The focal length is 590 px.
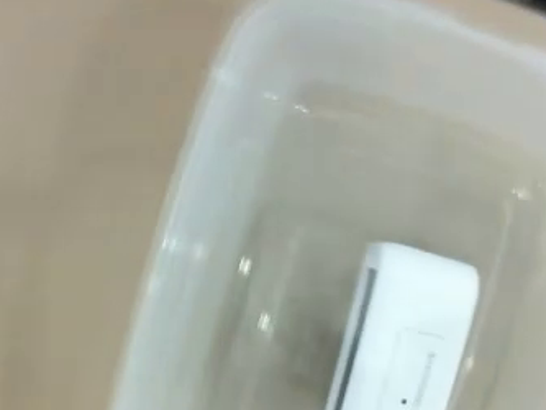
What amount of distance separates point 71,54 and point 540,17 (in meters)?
0.292

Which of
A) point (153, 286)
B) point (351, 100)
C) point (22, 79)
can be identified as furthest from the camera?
point (22, 79)

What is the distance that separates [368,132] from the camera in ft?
1.108

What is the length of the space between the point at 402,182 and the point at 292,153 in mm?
65

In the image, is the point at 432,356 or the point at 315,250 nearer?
the point at 432,356

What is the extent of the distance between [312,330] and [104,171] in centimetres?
15.5

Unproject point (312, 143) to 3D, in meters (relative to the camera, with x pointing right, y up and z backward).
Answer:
(0.022, 0.035, -0.341)

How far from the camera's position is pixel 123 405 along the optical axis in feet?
0.771

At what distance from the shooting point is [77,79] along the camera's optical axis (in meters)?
0.355

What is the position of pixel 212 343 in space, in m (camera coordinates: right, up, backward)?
(-0.035, -0.078, -0.332)

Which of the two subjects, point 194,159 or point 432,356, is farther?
point 432,356

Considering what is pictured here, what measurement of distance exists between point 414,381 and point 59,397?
220 mm

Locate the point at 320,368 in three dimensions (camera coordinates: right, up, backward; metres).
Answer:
(0.028, -0.093, -0.333)

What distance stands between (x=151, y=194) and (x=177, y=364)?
0.353 ft

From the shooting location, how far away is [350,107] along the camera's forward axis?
33.7 cm

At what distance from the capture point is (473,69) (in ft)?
0.835

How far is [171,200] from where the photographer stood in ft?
1.135

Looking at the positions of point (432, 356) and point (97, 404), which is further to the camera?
point (97, 404)

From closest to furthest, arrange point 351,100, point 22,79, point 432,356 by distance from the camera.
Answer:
point 432,356 → point 351,100 → point 22,79

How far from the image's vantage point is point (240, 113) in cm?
26.4

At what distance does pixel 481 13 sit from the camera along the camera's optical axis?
34.0 centimetres

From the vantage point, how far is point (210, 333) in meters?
0.328
